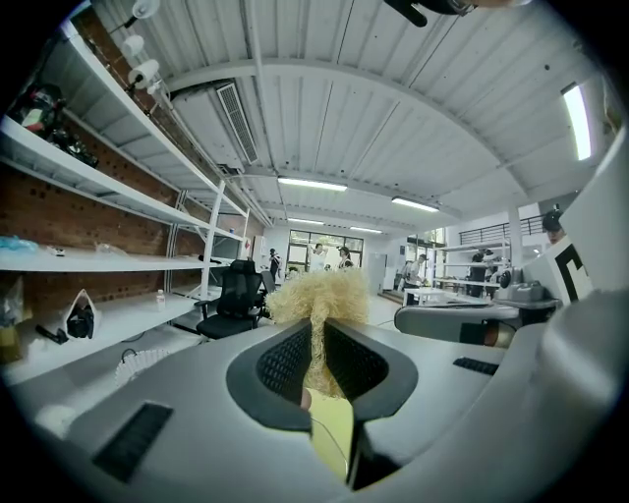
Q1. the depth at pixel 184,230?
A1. 166 centimetres

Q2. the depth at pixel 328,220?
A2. 492 centimetres

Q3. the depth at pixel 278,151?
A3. 221 centimetres

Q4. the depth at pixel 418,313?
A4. 10 centimetres

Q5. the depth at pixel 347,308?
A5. 11 centimetres

